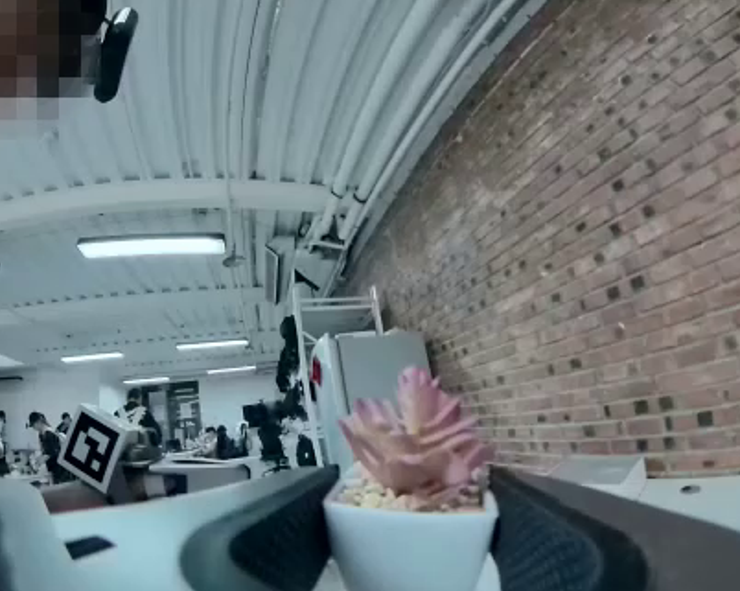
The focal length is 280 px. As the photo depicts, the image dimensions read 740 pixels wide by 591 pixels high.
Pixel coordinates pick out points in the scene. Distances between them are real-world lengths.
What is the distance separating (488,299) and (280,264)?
2.170 m

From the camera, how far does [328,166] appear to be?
215.0 cm

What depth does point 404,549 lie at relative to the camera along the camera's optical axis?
2.60 inches

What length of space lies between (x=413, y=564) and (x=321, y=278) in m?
3.052

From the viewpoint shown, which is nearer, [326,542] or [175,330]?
[326,542]

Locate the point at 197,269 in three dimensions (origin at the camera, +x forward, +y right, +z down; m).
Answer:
(3.139, -2.044, -0.337)

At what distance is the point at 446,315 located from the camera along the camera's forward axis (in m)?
1.443

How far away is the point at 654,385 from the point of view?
19.87 inches

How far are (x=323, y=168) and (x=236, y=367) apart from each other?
3.661 metres

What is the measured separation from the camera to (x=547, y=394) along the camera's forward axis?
2.770 ft

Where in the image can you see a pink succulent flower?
[416, 442]

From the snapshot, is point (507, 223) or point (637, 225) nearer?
point (637, 225)

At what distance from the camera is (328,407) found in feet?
4.420

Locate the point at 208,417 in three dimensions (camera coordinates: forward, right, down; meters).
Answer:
(4.247, -2.819, 1.980)

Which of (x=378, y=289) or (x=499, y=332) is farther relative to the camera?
(x=378, y=289)

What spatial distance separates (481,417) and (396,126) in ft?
5.215

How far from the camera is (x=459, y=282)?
135.1cm

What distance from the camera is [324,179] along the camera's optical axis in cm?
226.7
